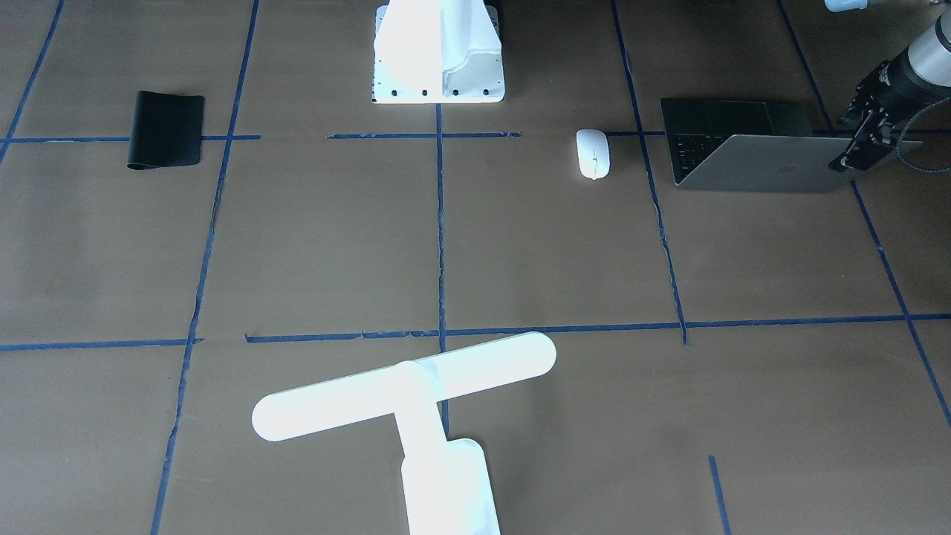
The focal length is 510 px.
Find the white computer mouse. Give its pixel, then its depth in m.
(592, 145), 0.974 m
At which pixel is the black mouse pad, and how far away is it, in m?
(166, 129), 0.969 m
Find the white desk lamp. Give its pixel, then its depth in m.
(446, 486), 0.420 m
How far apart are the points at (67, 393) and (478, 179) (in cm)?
74.2
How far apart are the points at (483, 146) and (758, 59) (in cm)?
65.6
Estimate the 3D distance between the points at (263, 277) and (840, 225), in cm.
104.3
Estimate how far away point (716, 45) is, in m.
1.131
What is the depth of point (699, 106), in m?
1.048
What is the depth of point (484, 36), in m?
1.040
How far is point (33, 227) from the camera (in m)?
0.882
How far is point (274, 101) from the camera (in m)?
1.014
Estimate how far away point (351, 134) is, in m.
0.992
